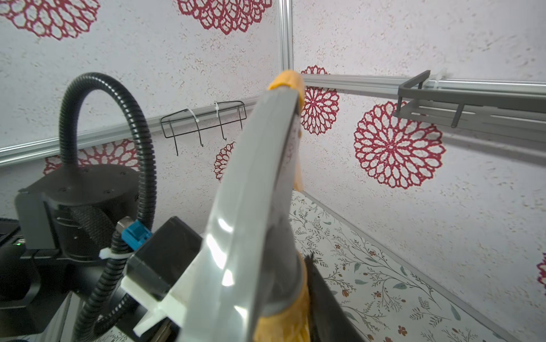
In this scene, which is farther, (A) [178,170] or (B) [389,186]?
(A) [178,170]

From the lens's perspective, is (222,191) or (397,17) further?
(397,17)

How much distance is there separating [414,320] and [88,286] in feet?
1.846

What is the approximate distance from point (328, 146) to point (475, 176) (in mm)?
356

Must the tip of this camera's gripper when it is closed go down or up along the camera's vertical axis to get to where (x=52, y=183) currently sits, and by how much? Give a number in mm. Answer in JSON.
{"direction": "up", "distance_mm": 40}

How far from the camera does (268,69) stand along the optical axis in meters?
0.659

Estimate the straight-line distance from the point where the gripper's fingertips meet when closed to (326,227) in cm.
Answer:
59.5

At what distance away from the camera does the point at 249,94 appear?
650 millimetres

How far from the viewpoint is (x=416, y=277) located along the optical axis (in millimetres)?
479

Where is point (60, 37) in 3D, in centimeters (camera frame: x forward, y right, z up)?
(38.5, -42.5, 24.5)

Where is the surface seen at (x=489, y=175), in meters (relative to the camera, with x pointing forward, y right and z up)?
(0.352, 0.405, -0.014)

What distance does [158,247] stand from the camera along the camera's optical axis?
101 millimetres

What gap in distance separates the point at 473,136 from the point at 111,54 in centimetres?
76.5

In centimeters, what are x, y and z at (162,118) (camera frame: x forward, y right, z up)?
(51.2, -29.2, 12.2)

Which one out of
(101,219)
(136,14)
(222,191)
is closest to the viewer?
(222,191)

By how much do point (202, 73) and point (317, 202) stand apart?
1.888ft

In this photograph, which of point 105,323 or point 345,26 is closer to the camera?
point 105,323

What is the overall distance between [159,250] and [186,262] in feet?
0.050

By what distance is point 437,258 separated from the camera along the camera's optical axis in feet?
1.548

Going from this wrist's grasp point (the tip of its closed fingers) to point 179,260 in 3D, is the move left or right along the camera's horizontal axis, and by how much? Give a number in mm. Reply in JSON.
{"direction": "left", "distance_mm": 49}

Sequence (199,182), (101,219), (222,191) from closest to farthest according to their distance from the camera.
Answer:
(222,191)
(101,219)
(199,182)

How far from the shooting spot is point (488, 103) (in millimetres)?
233

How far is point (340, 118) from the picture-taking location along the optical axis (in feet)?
1.901

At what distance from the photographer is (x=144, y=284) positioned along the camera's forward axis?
10.1 centimetres

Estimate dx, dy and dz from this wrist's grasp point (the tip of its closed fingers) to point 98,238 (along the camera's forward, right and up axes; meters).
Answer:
(0.041, -0.124, 0.003)

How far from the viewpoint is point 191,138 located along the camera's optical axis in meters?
0.588

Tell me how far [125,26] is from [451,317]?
927 mm
